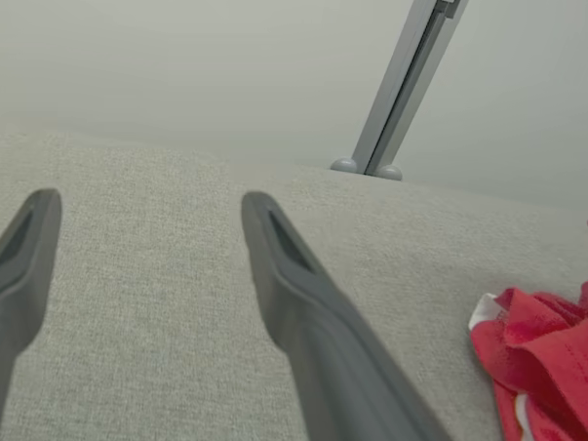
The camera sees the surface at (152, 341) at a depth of 235 mm.
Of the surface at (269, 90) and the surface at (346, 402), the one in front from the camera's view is the surface at (346, 402).
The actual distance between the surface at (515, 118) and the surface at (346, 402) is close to 792 mm.
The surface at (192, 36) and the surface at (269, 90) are 136 mm apart.
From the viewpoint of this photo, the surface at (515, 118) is 778 mm away.
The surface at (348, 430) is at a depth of 66 mm.
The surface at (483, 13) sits 678 mm from the camera.
